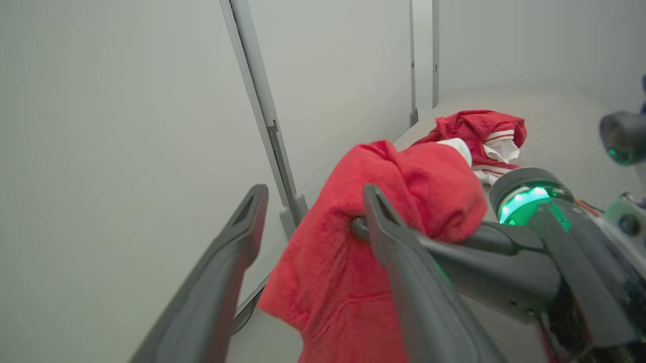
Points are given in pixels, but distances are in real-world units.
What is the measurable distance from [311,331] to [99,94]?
1.637 ft

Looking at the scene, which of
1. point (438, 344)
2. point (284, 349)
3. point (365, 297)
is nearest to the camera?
point (438, 344)

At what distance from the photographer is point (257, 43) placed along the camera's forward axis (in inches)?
24.05

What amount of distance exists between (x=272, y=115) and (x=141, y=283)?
48.3cm

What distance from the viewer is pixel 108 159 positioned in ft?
1.358

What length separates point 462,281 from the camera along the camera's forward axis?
0.328ft

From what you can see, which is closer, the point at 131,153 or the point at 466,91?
the point at 131,153

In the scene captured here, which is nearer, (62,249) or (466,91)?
(62,249)

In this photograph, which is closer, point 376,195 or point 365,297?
point 376,195

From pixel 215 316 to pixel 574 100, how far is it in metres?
1.118

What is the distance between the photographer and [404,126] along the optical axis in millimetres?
1423

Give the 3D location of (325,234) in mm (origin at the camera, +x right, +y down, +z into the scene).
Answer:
(2, 30, 121)

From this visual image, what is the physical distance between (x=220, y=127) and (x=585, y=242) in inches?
23.55

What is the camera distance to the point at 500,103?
2.827 ft

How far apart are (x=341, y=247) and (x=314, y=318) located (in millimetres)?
34

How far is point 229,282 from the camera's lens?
69 millimetres

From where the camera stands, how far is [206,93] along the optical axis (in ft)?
1.744

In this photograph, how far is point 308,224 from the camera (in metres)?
0.127

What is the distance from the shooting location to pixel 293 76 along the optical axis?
2.350ft

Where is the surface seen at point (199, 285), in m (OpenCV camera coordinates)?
(-0.031, 0.029, 0.063)

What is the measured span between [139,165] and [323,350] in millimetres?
488

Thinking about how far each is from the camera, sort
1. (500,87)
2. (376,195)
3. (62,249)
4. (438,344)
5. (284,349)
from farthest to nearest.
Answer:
(500,87), (284,349), (62,249), (376,195), (438,344)

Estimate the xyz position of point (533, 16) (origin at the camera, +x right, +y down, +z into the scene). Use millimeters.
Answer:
(795, -590, 874)
